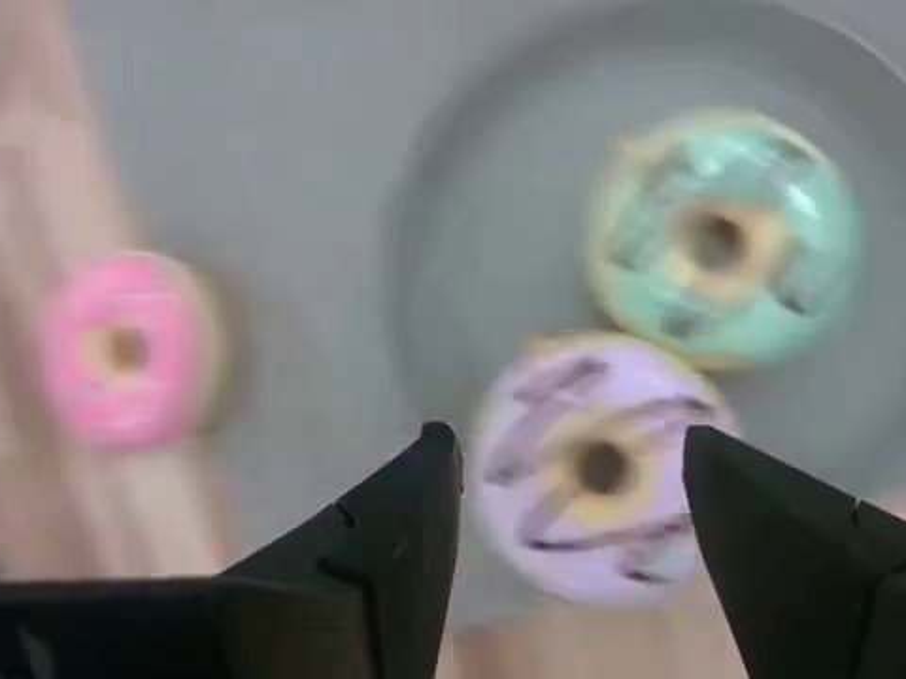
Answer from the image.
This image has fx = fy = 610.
Prompt: Are the gripper fingertips closer than 25 cm to the green-white sprinkled donut at (721,238)? (yes/no)
Response: yes

Prompt: how far do I still have to push forward to be even with the white-purple sprinkled donut at (599,470)
A rough figure will do.
Response: 6 cm

Prompt: State whether the white-purple sprinkled donut at (599,470) appears left or right of the gripper.
Response: right

